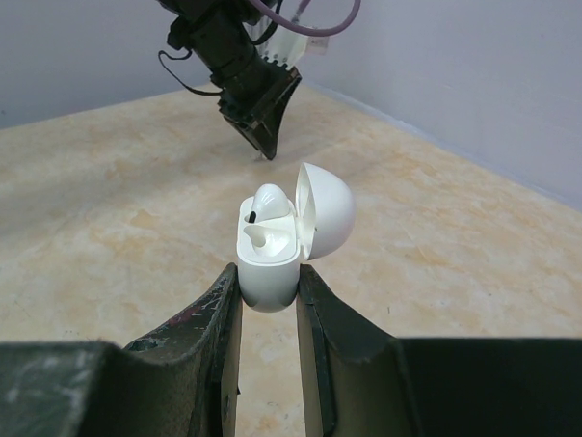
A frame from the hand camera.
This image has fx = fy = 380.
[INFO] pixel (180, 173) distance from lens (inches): 20
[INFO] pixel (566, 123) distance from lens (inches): 20
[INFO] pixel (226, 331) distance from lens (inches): 4
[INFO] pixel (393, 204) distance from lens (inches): 19
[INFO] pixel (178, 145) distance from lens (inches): 22
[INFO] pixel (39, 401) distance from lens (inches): 1
